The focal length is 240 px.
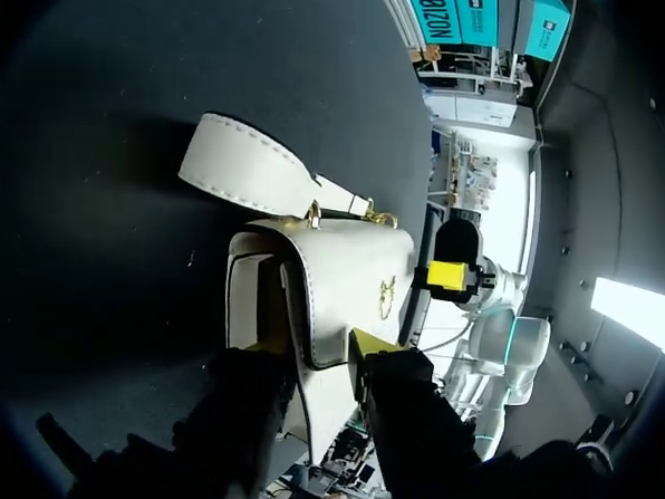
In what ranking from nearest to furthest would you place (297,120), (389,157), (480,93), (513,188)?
(297,120)
(389,157)
(480,93)
(513,188)

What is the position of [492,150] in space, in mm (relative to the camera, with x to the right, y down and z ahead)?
(3311, -2019, 3721)

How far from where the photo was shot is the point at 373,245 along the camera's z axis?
0.16 meters

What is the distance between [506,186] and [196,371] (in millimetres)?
5253

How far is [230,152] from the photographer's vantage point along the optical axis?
6.1 centimetres

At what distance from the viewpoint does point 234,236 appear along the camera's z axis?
0.10 meters

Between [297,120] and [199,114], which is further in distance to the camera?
[297,120]

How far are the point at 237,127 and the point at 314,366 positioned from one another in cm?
9.8

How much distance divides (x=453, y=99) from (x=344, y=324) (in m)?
4.12

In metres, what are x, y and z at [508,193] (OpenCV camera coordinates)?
(3.553, -1.109, 3.698)

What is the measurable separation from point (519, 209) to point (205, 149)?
17.262 ft

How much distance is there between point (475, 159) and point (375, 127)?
4965 millimetres

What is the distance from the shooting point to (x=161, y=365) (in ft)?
0.25

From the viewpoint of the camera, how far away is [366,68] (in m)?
0.20

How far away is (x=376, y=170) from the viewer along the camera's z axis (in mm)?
266

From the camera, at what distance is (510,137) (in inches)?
125.14

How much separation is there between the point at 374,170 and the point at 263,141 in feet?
0.70

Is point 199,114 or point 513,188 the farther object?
point 513,188

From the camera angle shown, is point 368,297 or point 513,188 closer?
point 368,297

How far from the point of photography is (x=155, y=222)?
0.07 m

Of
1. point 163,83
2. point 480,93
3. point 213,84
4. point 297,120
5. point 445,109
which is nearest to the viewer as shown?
point 163,83

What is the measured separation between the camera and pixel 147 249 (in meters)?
0.07

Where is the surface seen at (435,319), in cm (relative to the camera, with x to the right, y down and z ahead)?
(207.5, 140.3, 427.5)
